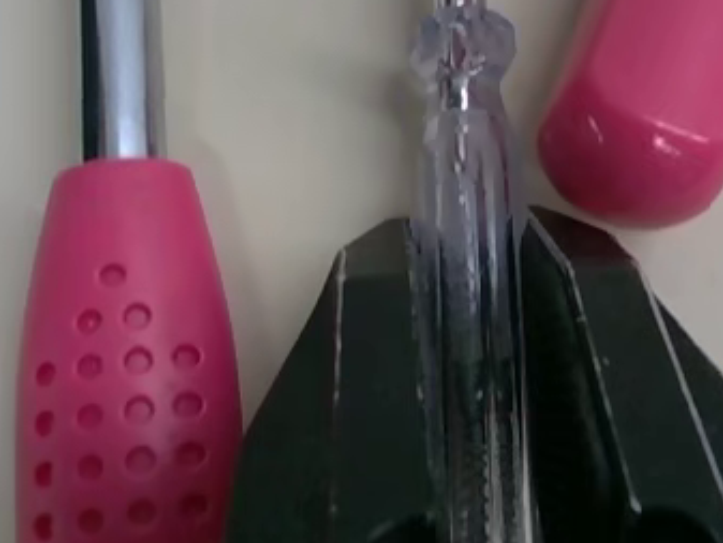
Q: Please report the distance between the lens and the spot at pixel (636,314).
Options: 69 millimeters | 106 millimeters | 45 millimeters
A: 69 millimeters
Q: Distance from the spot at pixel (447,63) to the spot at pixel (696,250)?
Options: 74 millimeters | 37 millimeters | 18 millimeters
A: 37 millimeters
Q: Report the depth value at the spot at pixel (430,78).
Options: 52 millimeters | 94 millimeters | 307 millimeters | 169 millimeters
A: 94 millimeters
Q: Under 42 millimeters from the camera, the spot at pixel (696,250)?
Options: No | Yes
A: No
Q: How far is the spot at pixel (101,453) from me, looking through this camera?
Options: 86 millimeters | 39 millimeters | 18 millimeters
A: 86 millimeters
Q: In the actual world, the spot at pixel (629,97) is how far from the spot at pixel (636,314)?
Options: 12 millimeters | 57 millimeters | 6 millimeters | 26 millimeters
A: 26 millimeters
